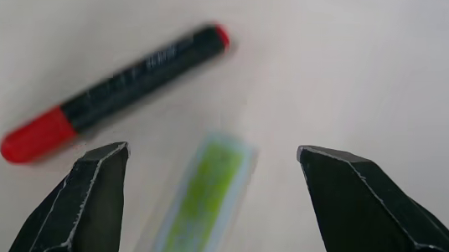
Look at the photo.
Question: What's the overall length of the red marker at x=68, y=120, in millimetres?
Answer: In the real world, the longest dimension of the red marker at x=68, y=120 is about 131 mm.

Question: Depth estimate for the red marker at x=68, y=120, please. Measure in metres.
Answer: The camera sees the red marker at x=68, y=120 at a depth of 0.16 m.

